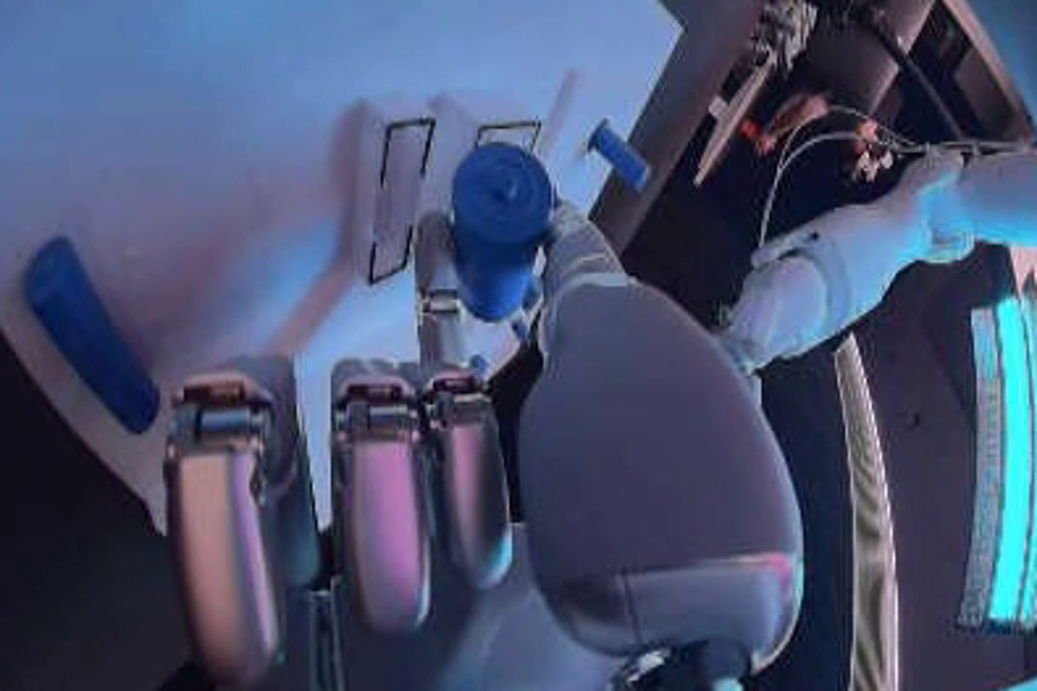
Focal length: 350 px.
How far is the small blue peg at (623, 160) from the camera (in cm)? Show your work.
Real size ≈ 4.4 cm
Edge pixels: (593, 130), (645, 182)
Apparent size = √((645 - 593)² + (182 - 130)²) = 74 px
Distance from the camera = focal length × real size / apparent size = 350 × 4.4 / 74 = 20.8 cm
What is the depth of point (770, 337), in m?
0.318
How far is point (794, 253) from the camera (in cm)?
32.6
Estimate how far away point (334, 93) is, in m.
0.085
